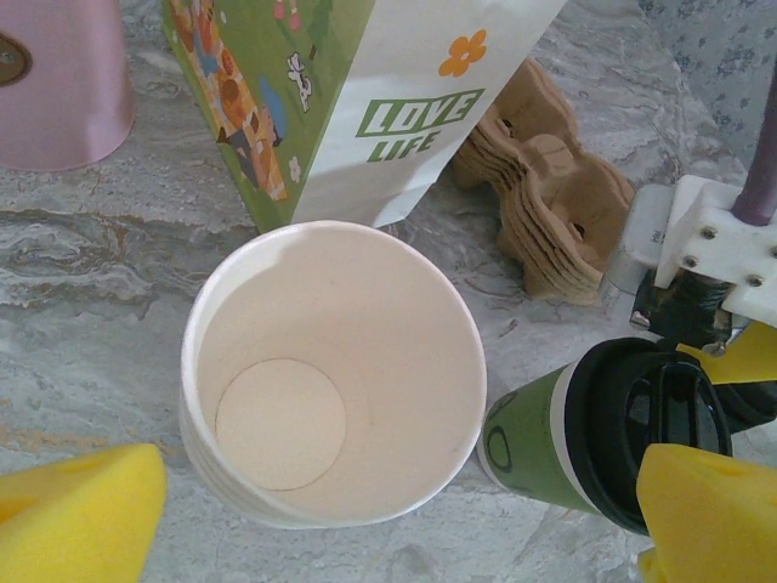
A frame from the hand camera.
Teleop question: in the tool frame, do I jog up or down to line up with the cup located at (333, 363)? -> Down
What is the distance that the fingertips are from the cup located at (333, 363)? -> 14.1 centimetres
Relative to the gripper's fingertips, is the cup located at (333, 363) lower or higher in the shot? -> Higher
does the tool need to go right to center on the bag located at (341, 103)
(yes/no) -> No
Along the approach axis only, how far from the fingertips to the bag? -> 14.9 centimetres
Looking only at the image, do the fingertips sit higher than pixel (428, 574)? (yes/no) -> Yes
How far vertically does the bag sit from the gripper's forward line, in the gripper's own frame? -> Up: 5.7 centimetres
